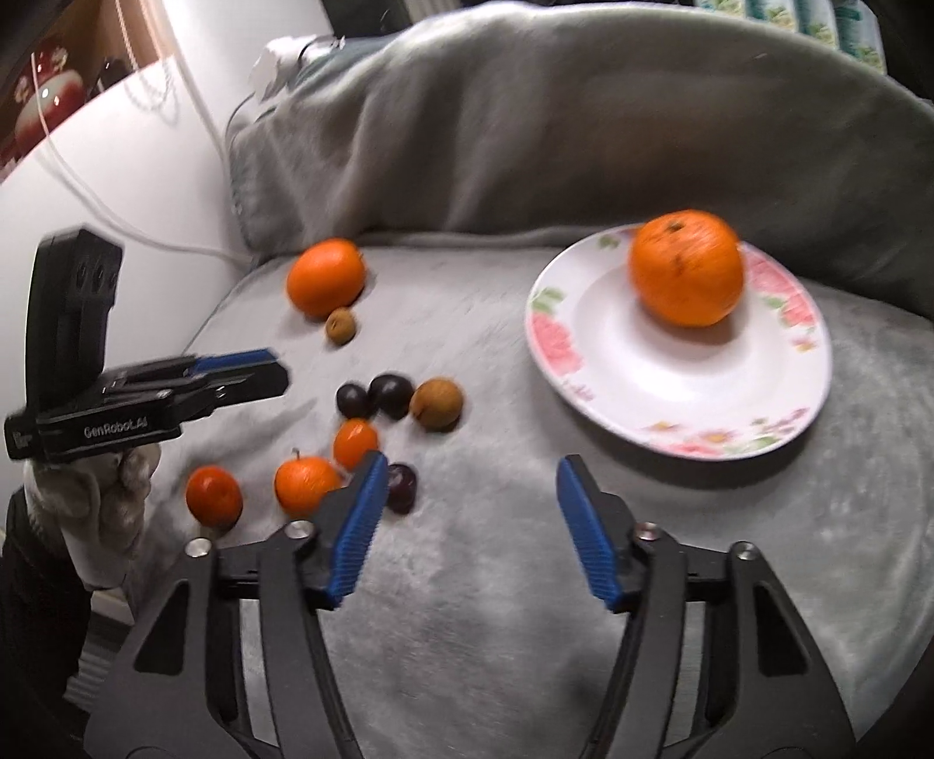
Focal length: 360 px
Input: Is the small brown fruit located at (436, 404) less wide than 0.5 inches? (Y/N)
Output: N.
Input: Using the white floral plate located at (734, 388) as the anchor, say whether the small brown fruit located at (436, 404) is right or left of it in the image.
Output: Left.
